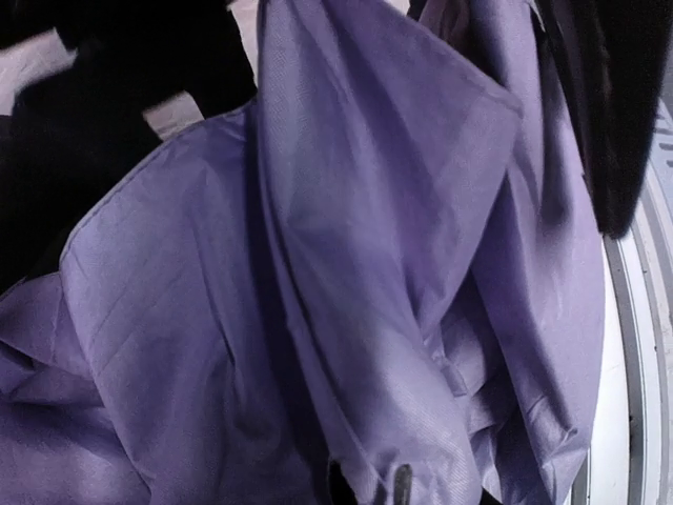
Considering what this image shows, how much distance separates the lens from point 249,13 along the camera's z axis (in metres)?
0.190

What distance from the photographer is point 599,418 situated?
0.105 metres

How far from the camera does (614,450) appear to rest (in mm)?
99

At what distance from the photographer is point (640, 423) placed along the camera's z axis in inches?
3.97

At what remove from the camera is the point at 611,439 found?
0.333 ft

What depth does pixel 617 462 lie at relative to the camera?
97 mm

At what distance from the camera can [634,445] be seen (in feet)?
0.323

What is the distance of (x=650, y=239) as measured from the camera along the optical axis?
12.5 cm

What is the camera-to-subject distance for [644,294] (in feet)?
0.388
